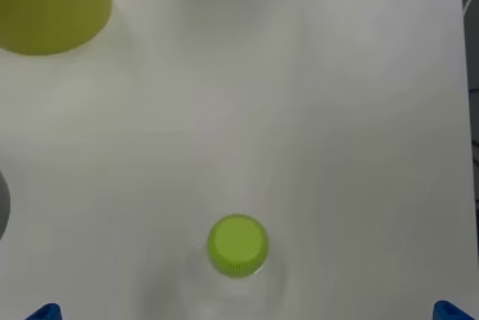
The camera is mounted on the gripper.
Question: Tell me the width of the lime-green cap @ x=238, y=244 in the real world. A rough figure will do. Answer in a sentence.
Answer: It measures about 30 mm.

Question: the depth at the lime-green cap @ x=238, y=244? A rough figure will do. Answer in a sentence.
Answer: Its depth is about 251 mm.

